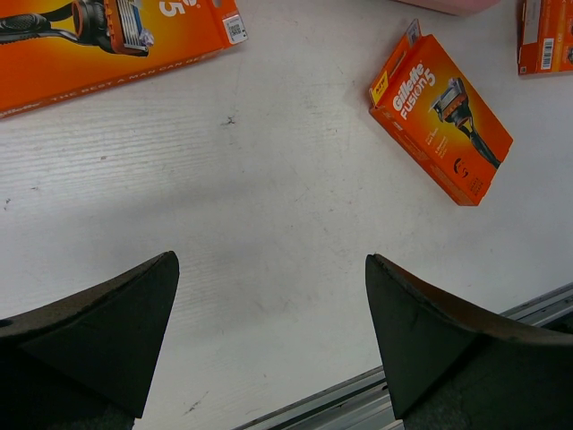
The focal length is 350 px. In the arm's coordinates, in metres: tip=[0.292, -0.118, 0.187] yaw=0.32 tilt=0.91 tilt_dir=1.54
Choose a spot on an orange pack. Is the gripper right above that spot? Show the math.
Orange pack: at (428, 107)
Spot straight below the gripper: (200, 227)
Gap right in the picture ≈ 0.231 m
Gap up in the picture ≈ 0.125 m
Picture right, in the arm's axes = (cos(yaw), sin(yaw)) = (cos(0.32), sin(0.32)) = (0.949, 0.315)
Picture up, in the arm's axes = (-sin(yaw), cos(yaw)) = (-0.315, 0.949)
Move = gap right * picture right + gap up * picture up = 0.231 * (0.949, 0.315) + 0.125 * (-0.315, 0.949) = (0.180, 0.191) m
Target = tip + move = (0.292, -0.118) + (0.180, 0.191) = (0.472, 0.073) m
Length of the move = sqrt(0.180^2 + 0.191^2) = 0.262 m
Lined up (within 0.02 m)? 0.262 >= 0.02, so no
